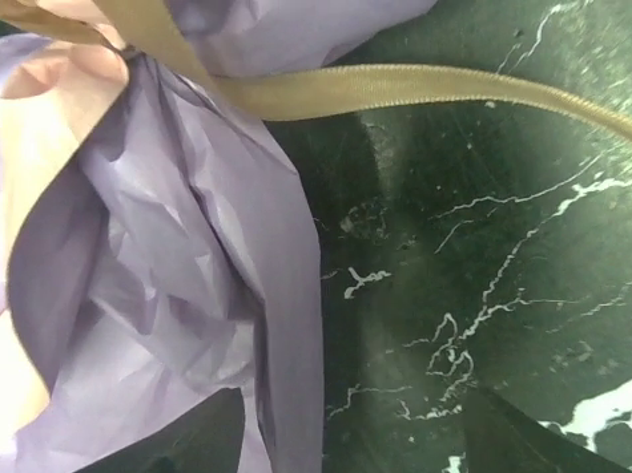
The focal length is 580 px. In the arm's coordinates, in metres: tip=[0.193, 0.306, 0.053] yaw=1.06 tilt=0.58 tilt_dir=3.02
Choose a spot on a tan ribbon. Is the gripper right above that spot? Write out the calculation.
Tan ribbon: at (345, 89)
Where the gripper would land: (380, 348)
Error right in the image ≈ -0.008 m
Error up in the image ≈ 0.076 m
Image right, in the arm's axes = (cos(yaw), sin(yaw)) = (cos(1.06), sin(1.06)) = (0.489, 0.872)
Image up, in the arm's axes = (-sin(yaw), cos(yaw)) = (-0.872, 0.489)
Move = error right × image right + error up × image up = -0.008 × (0.489, 0.872) + 0.076 × (-0.872, 0.489) = (-0.070, 0.030) m
Goal = tip + move = (0.193, 0.306) + (-0.070, 0.030) = (0.123, 0.336) m
Distance to move = √((-0.070)² + 0.030²) = 0.076 m
Lined up (within 0.02 m)? 0.076 ≥ 0.02, so no
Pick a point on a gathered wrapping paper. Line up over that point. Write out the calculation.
Gathered wrapping paper: at (117, 255)
Where the gripper would land: (380, 348)
Error right in the image ≈ -0.053 m
Error up in the image ≈ 0.038 m
Image right, in the arm's axes = (cos(yaw), sin(yaw)) = (cos(1.06), sin(1.06)) = (0.489, 0.872)
Image up, in the arm's axes = (-sin(yaw), cos(yaw)) = (-0.872, 0.489)
Move = error right × image right + error up × image up = -0.053 × (0.489, 0.872) + 0.038 × (-0.872, 0.489) = (-0.059, -0.028) m
Goal = tip + move = (0.193, 0.306) + (-0.059, -0.028) = (0.134, 0.278) m
Distance to move = √((-0.059)² + (-0.028)²) = 0.065 m
Lined up before the move (within 0.02 m)? 0.065 ≥ 0.02, so no
